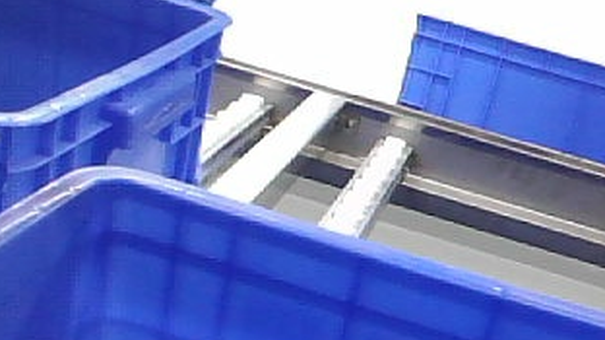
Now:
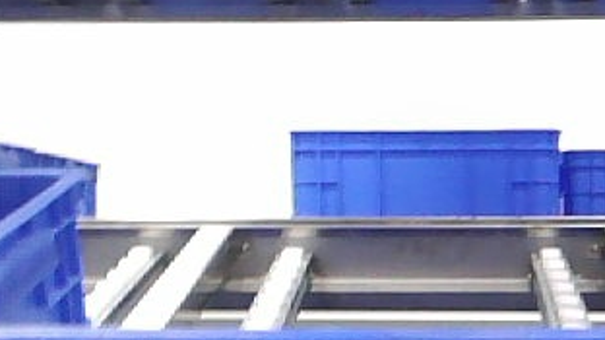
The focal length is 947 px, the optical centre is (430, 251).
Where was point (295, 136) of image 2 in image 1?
[422, 20]
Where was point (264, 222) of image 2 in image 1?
[376, 103]
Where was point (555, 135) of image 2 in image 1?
out of view
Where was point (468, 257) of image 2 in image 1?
[563, 195]
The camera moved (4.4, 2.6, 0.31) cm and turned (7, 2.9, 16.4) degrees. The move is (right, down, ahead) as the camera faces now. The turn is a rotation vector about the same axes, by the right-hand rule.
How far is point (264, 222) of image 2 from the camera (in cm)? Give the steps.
Same point in image 1: (376, 103)
Lens distortion: small
Corrected for the turn = (376, 103) rotated by (-7, -2.9, -16.4) degrees = (306, 246)
Parallax in x = 306 - 264 = 42 px
Pixels from centre = 306 - 430 = -124 px
Depth = (focal length * move right - pixels from centre * move ahead) / parallax = (947 * 4.4 - (-124) * 0.31) / 42 = (4166.8 - (-38.44)) / 42 = 4205.24 / 42 = 100.1 cm
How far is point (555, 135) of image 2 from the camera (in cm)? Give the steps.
Same point in image 1: out of view, so can't triangulate
Estimated depth ≈ 123.0 cm
